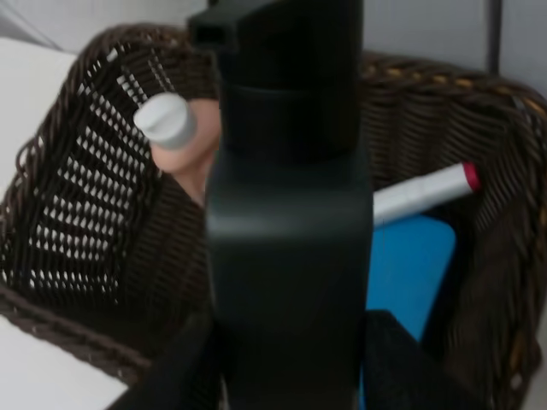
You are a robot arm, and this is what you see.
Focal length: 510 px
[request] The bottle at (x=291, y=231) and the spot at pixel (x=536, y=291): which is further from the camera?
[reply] The spot at pixel (x=536, y=291).
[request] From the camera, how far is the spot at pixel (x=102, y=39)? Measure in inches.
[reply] 15.2 in.
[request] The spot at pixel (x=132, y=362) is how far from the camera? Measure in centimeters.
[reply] 28.6 cm.
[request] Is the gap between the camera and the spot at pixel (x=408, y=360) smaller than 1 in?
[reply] No.
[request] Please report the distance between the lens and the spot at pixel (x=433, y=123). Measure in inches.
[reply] 12.6 in.
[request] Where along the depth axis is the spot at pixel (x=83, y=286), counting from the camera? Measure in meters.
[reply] 0.409 m.
